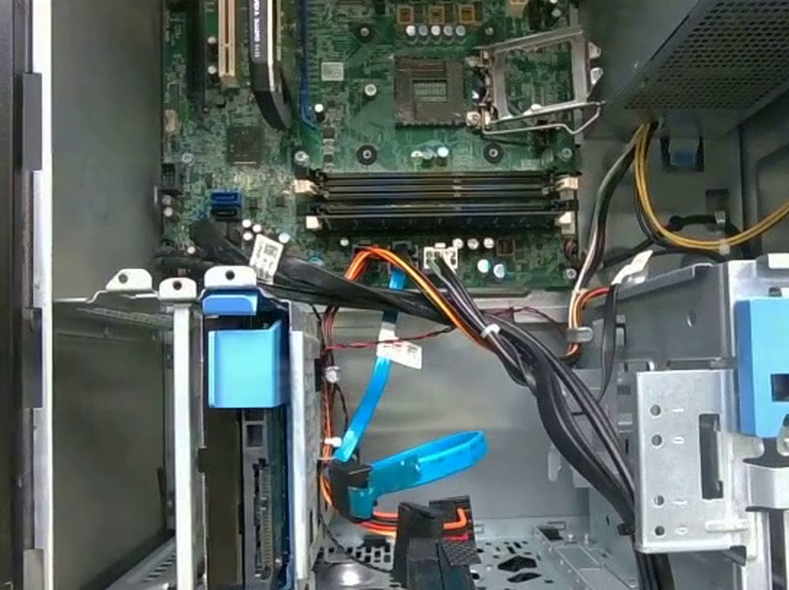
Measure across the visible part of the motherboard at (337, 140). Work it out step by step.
Real size ≈ 24.1 cm
Edges: (164, 140), (574, 140)
Size in pixels = 574 − 164 = 410 px
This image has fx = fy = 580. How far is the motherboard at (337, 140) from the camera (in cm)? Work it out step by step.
Distance from the camera = focal length × real size / size in pixels = 580 × 24.1 / 410 = 34.1 cm
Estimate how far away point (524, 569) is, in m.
0.294
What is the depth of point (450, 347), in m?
0.355
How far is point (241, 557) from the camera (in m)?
0.195
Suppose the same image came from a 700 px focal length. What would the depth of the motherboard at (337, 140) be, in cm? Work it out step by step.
Distance from the camera = focal length × real size / size in pixels = 700 × 24.1 / 410 = 41.1 cm
